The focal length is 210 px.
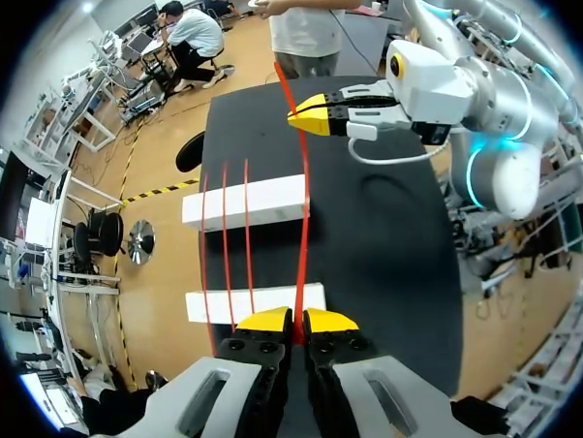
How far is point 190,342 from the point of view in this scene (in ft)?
3.758

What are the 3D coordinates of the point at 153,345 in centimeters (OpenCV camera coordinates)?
(-114.5, 102.3, 115.3)

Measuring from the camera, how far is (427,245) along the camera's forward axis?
444mm

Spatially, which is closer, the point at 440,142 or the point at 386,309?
the point at 440,142

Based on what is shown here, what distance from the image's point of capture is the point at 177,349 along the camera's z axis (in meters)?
1.136

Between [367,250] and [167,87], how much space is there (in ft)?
8.940

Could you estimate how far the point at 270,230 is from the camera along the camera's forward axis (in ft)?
1.631

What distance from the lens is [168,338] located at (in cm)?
116.3

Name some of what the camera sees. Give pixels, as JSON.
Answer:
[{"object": "thin red tape", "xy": [303, 224]}]

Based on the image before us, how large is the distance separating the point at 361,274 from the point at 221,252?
34.7 cm

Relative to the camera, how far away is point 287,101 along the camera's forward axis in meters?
0.607

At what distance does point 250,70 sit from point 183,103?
2.683 feet

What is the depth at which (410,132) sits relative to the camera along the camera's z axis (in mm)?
533

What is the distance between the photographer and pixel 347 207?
492 mm

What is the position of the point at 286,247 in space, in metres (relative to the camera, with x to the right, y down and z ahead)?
(-0.013, 0.068, 0.482)

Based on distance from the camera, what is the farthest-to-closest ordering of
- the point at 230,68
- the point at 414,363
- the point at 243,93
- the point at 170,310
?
1. the point at 230,68
2. the point at 170,310
3. the point at 243,93
4. the point at 414,363

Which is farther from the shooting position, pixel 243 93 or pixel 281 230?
pixel 243 93

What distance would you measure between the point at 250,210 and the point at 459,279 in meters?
0.572
